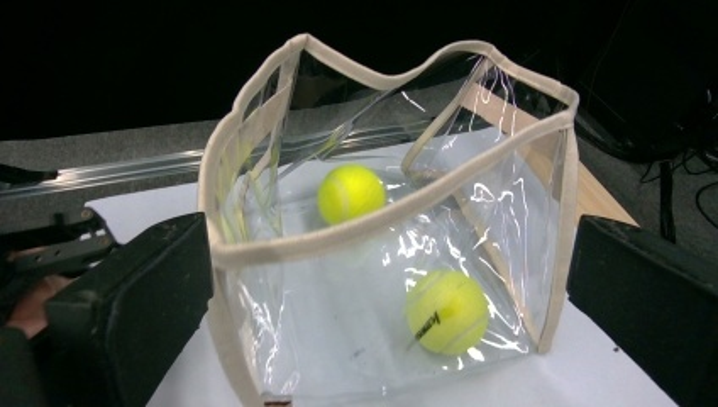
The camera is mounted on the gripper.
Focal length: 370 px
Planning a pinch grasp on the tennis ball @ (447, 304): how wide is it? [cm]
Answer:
6.7 cm
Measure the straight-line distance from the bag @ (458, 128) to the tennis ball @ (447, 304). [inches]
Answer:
7.5 in
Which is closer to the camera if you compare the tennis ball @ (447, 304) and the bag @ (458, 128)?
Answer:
the tennis ball
